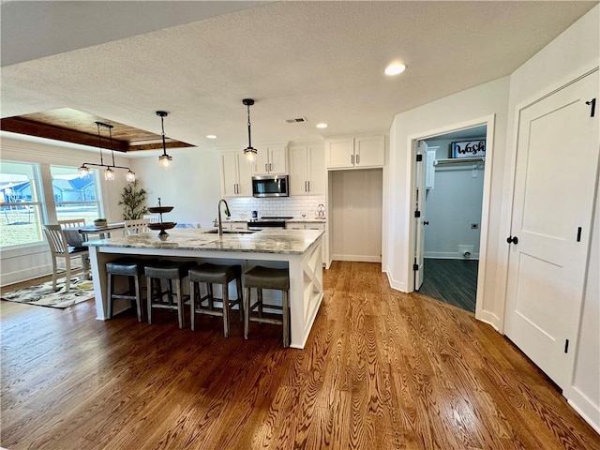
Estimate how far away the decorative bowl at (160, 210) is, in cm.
271.7
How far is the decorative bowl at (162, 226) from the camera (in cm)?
283.6
